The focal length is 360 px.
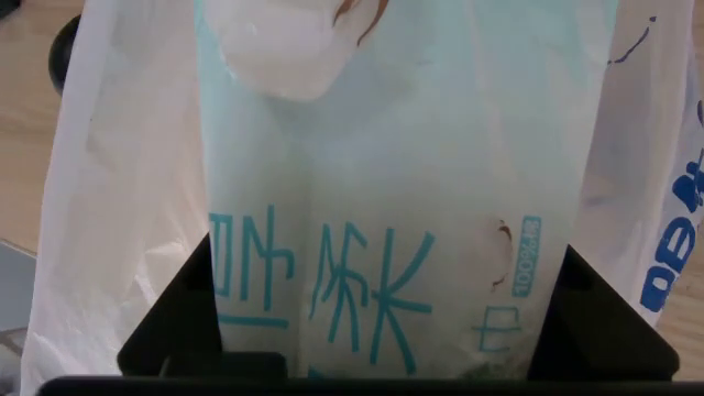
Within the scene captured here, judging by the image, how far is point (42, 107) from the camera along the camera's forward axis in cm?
35.8

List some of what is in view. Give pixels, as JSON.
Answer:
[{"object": "teal-and-white tissue pack", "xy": [384, 165]}]

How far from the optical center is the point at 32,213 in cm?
34.1

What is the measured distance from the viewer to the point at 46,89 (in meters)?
0.36

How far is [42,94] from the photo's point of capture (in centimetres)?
36.0
